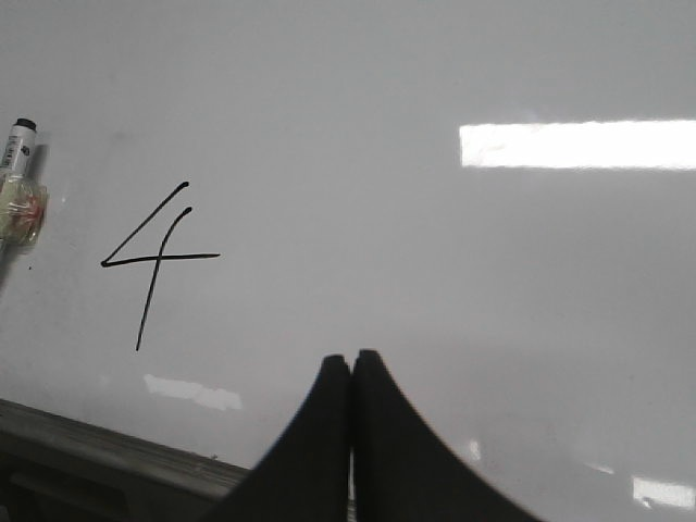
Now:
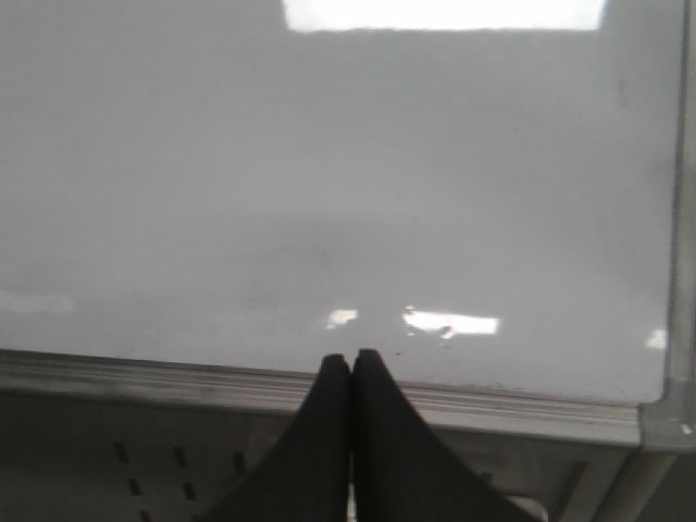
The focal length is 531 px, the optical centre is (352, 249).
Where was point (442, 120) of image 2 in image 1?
[678, 298]
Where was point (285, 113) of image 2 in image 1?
[510, 281]
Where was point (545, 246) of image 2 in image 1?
out of view
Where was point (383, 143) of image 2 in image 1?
[612, 316]
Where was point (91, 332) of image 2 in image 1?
hidden
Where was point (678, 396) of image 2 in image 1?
out of view
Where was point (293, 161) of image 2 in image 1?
[516, 326]
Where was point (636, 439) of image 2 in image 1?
out of view
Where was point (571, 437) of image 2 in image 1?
out of view
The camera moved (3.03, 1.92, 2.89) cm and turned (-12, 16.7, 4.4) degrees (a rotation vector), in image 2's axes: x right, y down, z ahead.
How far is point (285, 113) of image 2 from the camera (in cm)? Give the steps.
In image 1: (510, 281)
Lens distortion: small
With the camera's turn undone = (510, 281) rotated by (12, -16.7, -4.4) degrees = (349, 163)
Shift in x = 349 − 285 = 64 px
Pixels from centre = 349 − 352 = -3 px
Depth = (focal length × move right − pixels from centre × move ahead) ÷ shift = (531 × 3.03 − (-3) × 2.89) ÷ 64 = (1608.93 − (-8.67)) ÷ 64 = 1617.6 ÷ 64 = 25.3 cm
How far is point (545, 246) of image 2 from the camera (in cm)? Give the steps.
In image 1: out of view, so can't triangulate
Estimated depth ≈ 24.3 cm
